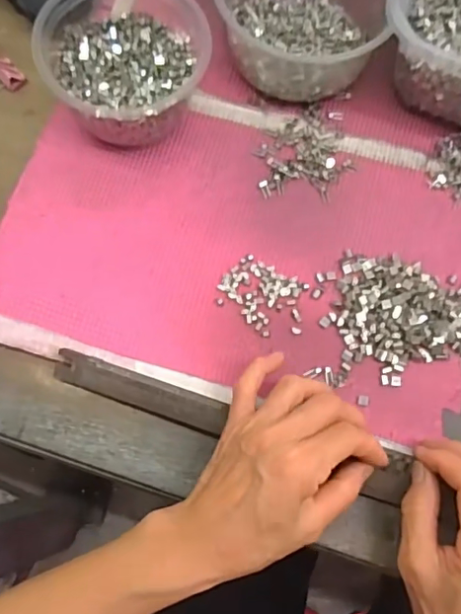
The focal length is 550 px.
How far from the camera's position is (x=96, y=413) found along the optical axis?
1.199ft

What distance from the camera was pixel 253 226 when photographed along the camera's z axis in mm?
413

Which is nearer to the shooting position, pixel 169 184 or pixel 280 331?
pixel 280 331

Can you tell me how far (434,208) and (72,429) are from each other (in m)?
0.308

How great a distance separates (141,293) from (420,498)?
0.225 meters

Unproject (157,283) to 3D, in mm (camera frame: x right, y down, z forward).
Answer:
(-51, -14, 392)

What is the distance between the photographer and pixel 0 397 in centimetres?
36.7

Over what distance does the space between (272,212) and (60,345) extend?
7.09 inches

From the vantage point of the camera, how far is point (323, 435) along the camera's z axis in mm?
303

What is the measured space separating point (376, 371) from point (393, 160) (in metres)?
0.169

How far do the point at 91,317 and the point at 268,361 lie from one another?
0.129m

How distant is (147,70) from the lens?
0.427 metres

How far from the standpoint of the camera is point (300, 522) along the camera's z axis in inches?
11.59

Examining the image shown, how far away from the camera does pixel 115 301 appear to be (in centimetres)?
38.6

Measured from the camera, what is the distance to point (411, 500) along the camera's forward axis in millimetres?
322

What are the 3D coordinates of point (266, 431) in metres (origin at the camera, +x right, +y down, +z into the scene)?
(0.020, 0.070, 0.299)

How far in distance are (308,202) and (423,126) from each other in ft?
0.375

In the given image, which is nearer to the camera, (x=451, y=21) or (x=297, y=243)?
(x=297, y=243)

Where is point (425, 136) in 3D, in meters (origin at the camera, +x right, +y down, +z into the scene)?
(0.150, -0.127, 0.448)

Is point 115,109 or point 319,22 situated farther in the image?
point 319,22

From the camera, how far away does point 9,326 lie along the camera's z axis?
0.372 meters
